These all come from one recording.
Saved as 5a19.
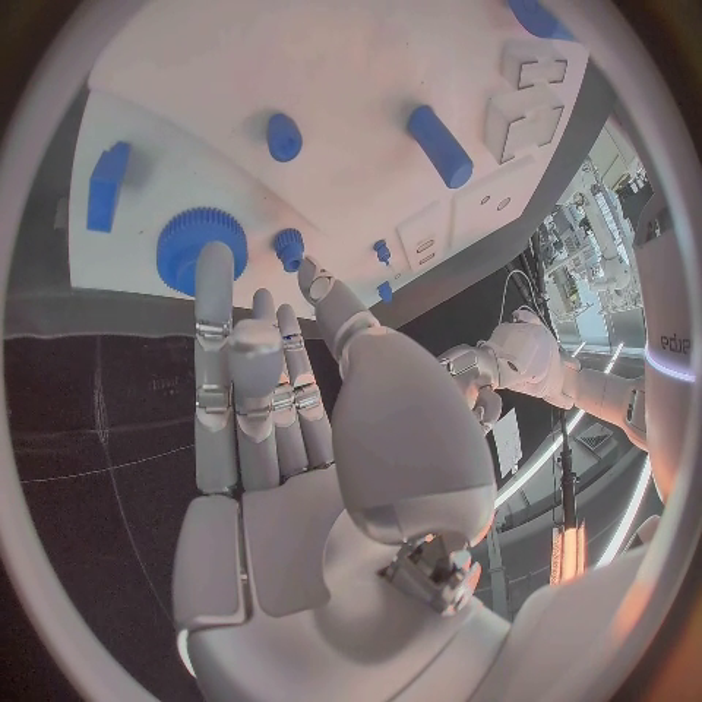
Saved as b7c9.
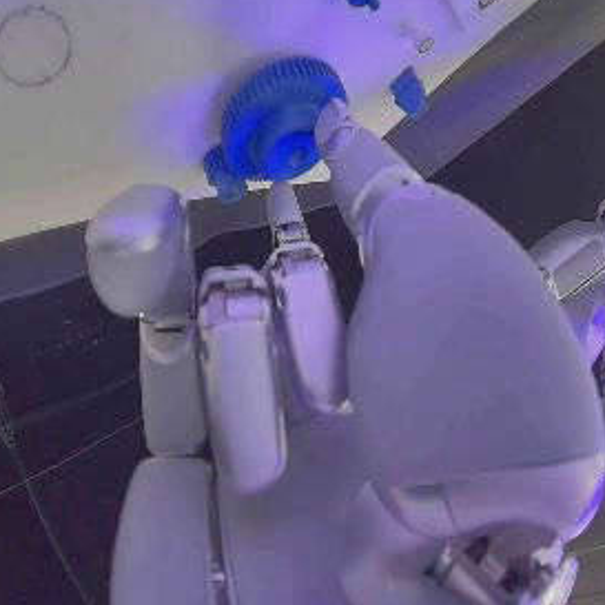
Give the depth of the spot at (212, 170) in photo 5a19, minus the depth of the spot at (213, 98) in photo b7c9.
-0.040 metres

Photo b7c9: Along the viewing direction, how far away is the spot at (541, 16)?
0.146 metres

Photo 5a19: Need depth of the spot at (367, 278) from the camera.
0.274 metres

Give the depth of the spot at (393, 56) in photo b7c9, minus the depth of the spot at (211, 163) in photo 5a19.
0.072 metres

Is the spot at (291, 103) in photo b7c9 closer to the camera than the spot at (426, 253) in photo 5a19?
yes

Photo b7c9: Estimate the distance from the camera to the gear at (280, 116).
0.115 metres

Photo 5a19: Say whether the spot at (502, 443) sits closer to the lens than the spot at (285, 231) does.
no

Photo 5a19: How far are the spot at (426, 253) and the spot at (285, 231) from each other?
0.218 metres

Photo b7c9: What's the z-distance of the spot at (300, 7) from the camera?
0.089 metres

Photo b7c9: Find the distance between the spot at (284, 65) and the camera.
0.107 metres

